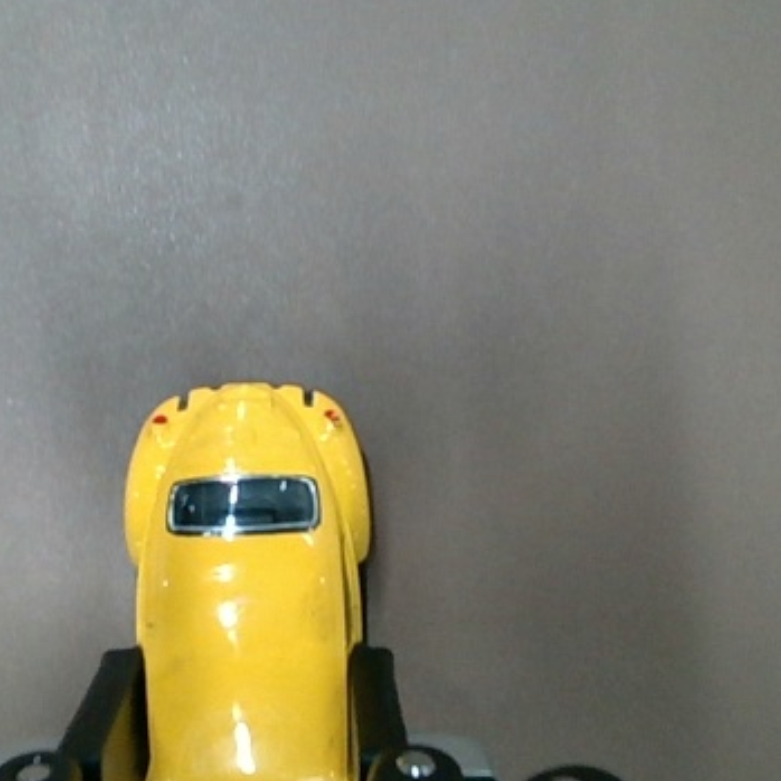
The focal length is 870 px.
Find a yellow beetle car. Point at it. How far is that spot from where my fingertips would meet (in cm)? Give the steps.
Where the fingertips would meet: pixel (248, 690), depth ≈ 16.4 cm
Yellow beetle car: pixel (247, 493), depth ≈ 14.4 cm
Ahead = object depth - fingertip depth = 14.4 - 16.4 = -2.0 cm
Right of the fingertips ≈ 0.1 cm
Down from the fingertips ≈ -4.0 cm
Distance = sqrt(ahead^2 + right^2 + down^2) = sqrt((-2.0)^2 + 0.1^2 + (-4.0)^2) = 4.5 cm
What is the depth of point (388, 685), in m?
0.14
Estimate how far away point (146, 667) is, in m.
0.14
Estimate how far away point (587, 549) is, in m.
0.18
